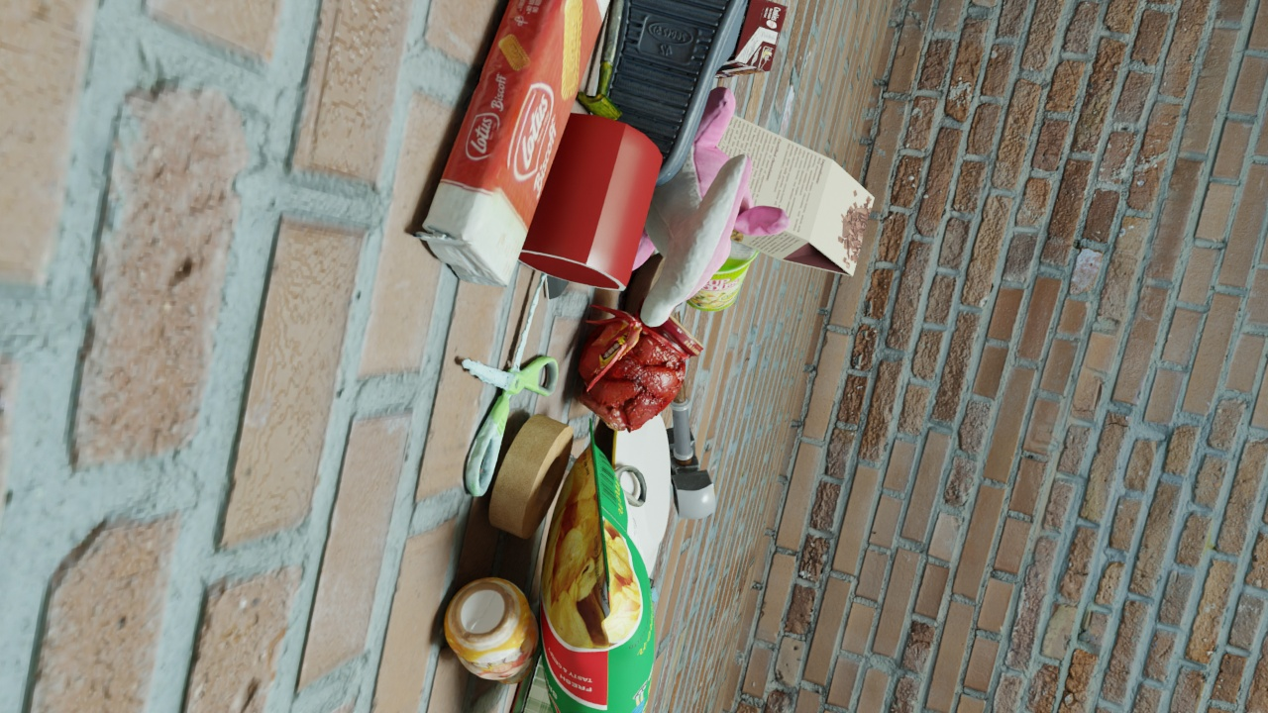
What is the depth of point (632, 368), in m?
0.748
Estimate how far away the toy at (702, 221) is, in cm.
77.3
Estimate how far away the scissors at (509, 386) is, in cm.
66.1
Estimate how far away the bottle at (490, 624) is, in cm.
68.5
